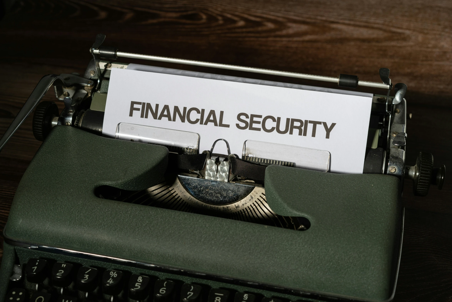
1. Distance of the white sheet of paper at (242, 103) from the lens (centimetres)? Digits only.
54.9
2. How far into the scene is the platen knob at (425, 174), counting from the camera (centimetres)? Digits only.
53.5
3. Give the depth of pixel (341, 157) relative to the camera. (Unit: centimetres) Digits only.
54.1
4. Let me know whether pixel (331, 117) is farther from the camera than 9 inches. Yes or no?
Yes
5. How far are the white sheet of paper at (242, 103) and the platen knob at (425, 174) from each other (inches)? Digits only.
6.1
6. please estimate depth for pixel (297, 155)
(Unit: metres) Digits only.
0.547
